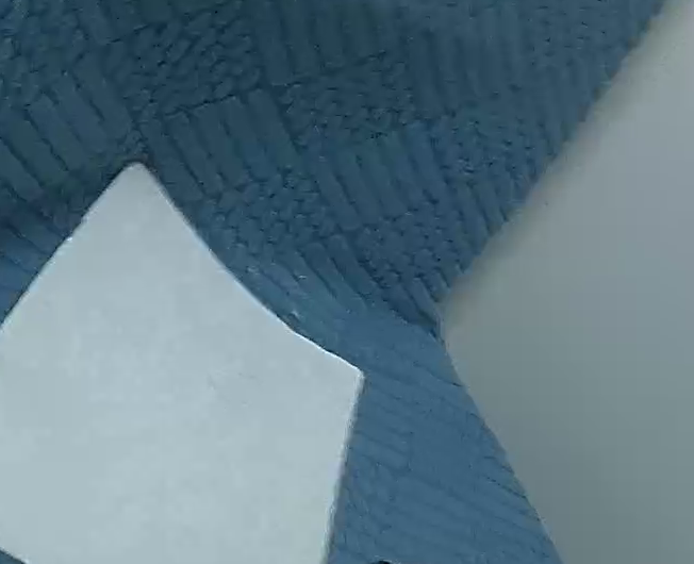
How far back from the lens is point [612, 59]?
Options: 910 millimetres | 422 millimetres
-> 422 millimetres
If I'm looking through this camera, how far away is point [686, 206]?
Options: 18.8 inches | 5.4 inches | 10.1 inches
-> 18.8 inches
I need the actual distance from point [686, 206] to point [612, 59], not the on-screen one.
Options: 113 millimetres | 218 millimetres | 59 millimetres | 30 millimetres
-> 113 millimetres
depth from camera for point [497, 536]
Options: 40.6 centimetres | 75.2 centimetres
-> 40.6 centimetres
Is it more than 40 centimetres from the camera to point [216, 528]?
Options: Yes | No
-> No
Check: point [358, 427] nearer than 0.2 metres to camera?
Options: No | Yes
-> No
